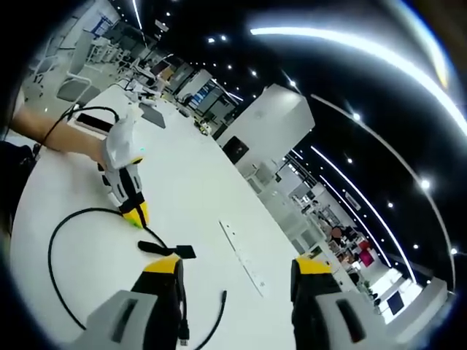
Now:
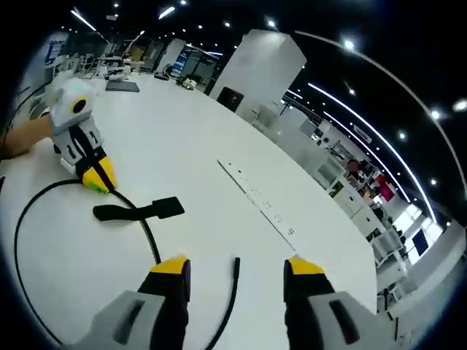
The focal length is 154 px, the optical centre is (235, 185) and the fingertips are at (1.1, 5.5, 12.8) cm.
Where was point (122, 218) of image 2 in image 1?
[157, 252]
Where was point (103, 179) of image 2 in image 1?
[141, 218]
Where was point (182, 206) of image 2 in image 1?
[195, 253]
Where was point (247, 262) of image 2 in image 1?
[230, 295]
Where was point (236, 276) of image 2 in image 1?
[224, 301]
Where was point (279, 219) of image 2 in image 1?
[255, 274]
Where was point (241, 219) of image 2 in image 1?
[230, 269]
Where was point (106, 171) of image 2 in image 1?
[144, 213]
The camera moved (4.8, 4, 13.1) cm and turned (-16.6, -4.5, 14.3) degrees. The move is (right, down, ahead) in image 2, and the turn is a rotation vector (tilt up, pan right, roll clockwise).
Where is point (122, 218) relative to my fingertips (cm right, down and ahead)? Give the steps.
Match in image 1: (157, 252)
Lens distortion: too large to triangulate
Depth ≈ 15.9 cm
Right of the camera ≈ -14.8 cm
Down from the camera ≈ 4.4 cm
From the fingertips = (right, down, depth) - fingertips = (-14.8, 4.4, 15.9) - (1.1, 5.5, 12.8) = (-15.9, -1.1, 3.1) cm
Between the fingers? no
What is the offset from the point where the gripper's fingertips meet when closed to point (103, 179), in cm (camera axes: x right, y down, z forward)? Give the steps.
Match in image 1: (141, 218)
Lens distortion: too large to triangulate
Depth ≈ 16.4 cm
Right of the camera ≈ -19.2 cm
Down from the camera ≈ -0.8 cm
From the fingertips = (right, down, depth) - fingertips = (-19.2, -0.8, 16.4) - (1.1, 5.5, 12.8) = (-20.3, -6.3, 3.6) cm
Between the fingers? no
